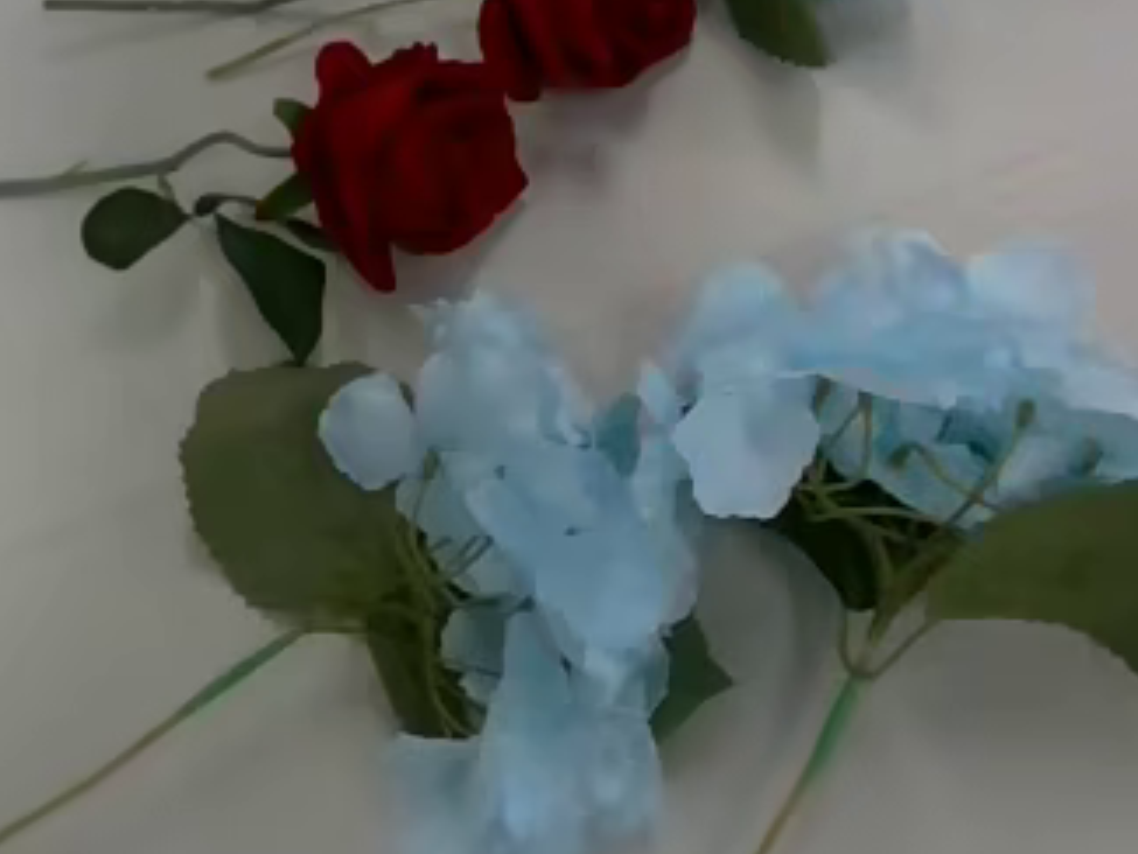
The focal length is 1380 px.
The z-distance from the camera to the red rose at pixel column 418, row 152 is forty-seven centimetres.
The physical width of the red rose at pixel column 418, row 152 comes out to eight centimetres.
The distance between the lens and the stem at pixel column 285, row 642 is forty-four centimetres.
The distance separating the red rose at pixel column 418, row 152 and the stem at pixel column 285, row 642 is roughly seventeen centimetres.
